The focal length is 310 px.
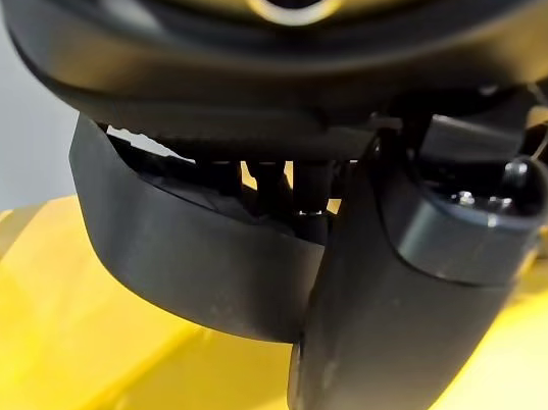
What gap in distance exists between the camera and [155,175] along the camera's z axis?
73 mm

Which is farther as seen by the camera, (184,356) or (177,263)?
(184,356)

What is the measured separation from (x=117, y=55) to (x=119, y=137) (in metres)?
0.028

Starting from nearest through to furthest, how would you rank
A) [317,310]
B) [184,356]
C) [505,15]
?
[505,15]
[317,310]
[184,356]

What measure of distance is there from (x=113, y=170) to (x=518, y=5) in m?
0.079

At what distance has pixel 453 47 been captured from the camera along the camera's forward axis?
44 millimetres

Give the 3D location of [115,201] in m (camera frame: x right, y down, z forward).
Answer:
(-0.037, -0.001, 0.076)

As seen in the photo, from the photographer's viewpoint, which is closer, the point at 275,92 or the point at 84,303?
the point at 275,92

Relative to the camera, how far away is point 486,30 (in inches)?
1.62

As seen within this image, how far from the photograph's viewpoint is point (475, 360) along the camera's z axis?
4.19 inches

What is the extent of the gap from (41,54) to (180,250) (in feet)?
0.140

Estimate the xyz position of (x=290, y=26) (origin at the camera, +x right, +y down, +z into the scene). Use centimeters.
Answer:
(0.2, -2.5, 4.5)

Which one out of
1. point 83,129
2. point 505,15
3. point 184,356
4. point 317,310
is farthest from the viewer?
point 184,356

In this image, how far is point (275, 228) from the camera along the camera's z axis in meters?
0.073

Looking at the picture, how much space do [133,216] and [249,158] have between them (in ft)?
0.099

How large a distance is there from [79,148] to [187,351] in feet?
0.278

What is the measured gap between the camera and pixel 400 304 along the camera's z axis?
50 mm

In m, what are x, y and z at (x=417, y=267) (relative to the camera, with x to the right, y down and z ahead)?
(0.022, 0.010, 0.046)

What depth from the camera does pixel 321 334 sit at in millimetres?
60

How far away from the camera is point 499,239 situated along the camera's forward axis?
0.137 ft

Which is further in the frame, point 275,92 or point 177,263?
point 177,263

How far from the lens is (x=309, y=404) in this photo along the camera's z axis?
0.220 feet

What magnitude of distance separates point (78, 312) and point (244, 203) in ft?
0.395
